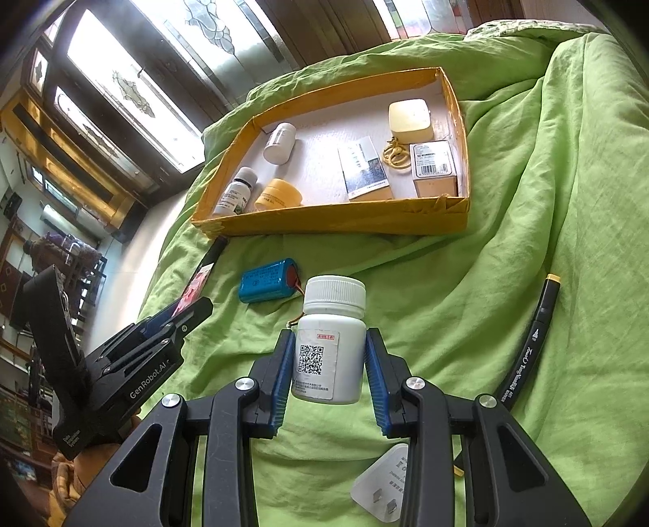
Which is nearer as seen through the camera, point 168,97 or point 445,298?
point 445,298

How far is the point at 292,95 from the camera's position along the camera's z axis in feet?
1.13

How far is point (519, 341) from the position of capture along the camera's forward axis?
12.2 centimetres

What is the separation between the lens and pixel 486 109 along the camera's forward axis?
7.41 inches

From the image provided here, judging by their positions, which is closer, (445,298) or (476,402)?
(476,402)

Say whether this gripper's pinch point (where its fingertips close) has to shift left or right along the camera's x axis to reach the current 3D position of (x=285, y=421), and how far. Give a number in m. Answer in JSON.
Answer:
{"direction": "left", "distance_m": 0.031}

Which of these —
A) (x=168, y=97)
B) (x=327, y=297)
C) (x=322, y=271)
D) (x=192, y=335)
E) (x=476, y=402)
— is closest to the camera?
(x=476, y=402)

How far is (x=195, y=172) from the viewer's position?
1.59m

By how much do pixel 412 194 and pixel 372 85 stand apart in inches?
7.69

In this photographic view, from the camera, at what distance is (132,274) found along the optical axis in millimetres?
1643

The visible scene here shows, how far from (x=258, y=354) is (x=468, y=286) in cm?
17.2

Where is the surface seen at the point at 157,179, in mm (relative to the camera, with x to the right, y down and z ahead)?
(-1500, -837, 1720)

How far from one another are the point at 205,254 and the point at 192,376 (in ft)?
0.53

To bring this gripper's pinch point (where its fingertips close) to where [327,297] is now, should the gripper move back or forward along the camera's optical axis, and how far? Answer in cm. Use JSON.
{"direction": "back", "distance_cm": 2.0}

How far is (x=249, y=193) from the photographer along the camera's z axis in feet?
0.97

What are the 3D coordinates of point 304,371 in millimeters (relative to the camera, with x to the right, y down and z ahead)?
(-10, 42, 101)

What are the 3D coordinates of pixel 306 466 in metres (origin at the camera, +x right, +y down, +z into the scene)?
(-0.014, 0.137, 0.138)

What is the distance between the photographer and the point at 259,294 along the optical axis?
225mm

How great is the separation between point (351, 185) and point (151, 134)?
1.91m

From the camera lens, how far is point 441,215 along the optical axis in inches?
6.09

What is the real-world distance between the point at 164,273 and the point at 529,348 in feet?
1.45

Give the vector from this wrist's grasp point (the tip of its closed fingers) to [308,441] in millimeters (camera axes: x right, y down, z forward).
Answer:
(-14, 78, 14)

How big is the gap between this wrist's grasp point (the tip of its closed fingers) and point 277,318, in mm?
99

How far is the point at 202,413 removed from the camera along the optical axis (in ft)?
0.22

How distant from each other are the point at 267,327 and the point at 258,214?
4.10 inches

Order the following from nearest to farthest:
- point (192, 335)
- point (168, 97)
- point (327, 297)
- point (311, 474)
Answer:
point (327, 297), point (311, 474), point (192, 335), point (168, 97)

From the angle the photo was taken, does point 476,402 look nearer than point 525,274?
Yes
